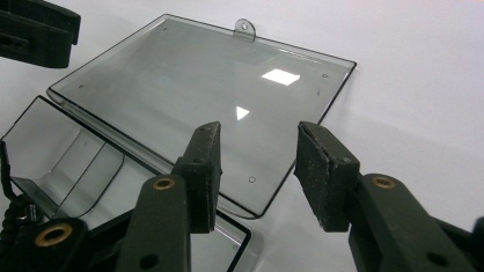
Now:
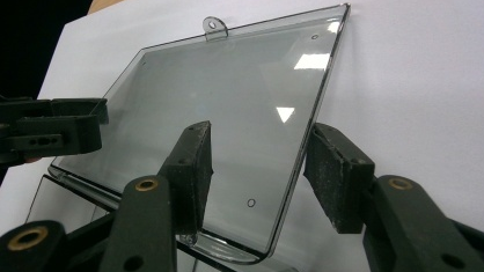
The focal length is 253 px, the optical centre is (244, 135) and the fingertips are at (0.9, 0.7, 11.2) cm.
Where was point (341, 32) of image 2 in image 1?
[346, 81]
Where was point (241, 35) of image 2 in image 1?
[265, 45]
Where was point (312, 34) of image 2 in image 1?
[323, 72]
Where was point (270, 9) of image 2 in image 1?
[295, 36]
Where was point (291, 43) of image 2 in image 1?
[305, 71]
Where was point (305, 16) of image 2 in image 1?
[322, 56]
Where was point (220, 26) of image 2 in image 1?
[251, 30]
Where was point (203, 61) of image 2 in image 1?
[225, 52]
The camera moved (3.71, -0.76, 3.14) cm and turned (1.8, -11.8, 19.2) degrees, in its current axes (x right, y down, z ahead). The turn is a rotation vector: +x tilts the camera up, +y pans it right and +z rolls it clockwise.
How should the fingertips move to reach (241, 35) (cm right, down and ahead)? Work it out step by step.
In image 1: (265, 45)
Lens distortion: small
With the camera's turn undone = (265, 45) rotated by (-1.8, 11.8, -19.2) degrees = (287, 41)
Shift in x = 287 - 241 = 46 px
Pixels from centre = 287 - 244 = 43 px
Depth = (focal length * move right - pixels from centre * move ahead) / shift = (253 * 3.71 - 43 * 3.14) / 46 = (938.63 - 135.02) / 46 = 803.61 / 46 = 17.5 cm
Right of the camera = (x - centre x) * depth / focal length = (241 - 244) * 17.5 / 253 = -0.2 cm
Down from the camera = (y - centre y) * depth / focal length = (35 - 135) * 17.5 / 253 = -6.9 cm
Offset = (right, down, depth) - fingertips = (-0.2, -6.9, 17.5) - (0.9, 0.7, 11.2) = (-1.1, -7.6, 6.3) cm
Would the fingertips close on that exact spot? no
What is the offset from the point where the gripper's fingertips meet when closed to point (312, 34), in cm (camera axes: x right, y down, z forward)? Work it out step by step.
In image 1: (323, 72)
Lens distortion: small
With the camera's turn undone = (323, 72) rotated by (-1.8, 11.8, -19.2) degrees = (356, 42)
Shift in x = 356 - 312 = 44 px
Pixels from centre = 356 - 244 = 112 px
Depth = (focal length * move right - pixels from centre * move ahead) / shift = (253 * 3.71 - 112 * 3.14) / 44 = (938.63 - 351.68) / 44 = 586.95 / 44 = 13.3 cm
Right of the camera = (x - centre x) * depth / focal length = (312 - 244) * 13.3 / 253 = 3.6 cm
Down from the camera = (y - centre y) * depth / focal length = (34 - 135) * 13.3 / 253 = -5.3 cm
Offset = (right, down, depth) - fingertips = (3.6, -5.3, 13.3) - (0.9, 0.7, 11.2) = (2.7, -6.0, 2.1) cm
Would the fingertips close on that exact spot? no
